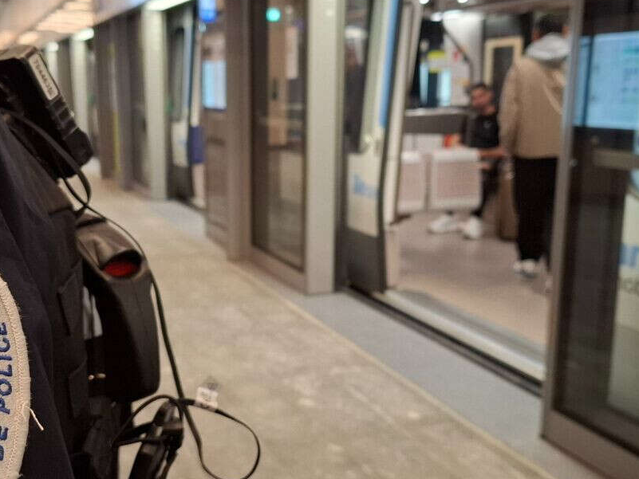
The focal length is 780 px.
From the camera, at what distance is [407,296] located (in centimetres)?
499

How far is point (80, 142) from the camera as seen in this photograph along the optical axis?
1.08 m

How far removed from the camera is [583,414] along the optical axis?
9.28 feet

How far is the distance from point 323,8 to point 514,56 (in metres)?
5.66

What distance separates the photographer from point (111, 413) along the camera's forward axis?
1063 millimetres

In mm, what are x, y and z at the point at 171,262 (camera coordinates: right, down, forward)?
(-1139, 178, 5962)

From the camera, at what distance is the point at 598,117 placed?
2635 millimetres

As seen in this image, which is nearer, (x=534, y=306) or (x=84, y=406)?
(x=84, y=406)

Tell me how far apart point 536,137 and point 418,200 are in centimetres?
214

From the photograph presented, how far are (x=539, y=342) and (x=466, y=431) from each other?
4.22 ft

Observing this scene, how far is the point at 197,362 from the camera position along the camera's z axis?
148 inches

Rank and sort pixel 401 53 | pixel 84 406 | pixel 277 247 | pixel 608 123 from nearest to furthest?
pixel 84 406 < pixel 608 123 < pixel 401 53 < pixel 277 247

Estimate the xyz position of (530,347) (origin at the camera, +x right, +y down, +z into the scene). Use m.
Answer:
(1.08, 0.56, 4.07)

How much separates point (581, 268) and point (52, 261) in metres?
2.42

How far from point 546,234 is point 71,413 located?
515 centimetres

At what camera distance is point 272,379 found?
3.54 meters

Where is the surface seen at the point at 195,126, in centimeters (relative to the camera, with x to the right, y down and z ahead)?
(-139, -126, 869)

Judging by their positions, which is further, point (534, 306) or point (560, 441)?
point (534, 306)

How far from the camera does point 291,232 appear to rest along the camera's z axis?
17.4 ft

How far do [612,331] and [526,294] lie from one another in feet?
7.82

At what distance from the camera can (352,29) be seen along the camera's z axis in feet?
15.7

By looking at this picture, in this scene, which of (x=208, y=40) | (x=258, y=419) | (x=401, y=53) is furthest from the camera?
(x=208, y=40)
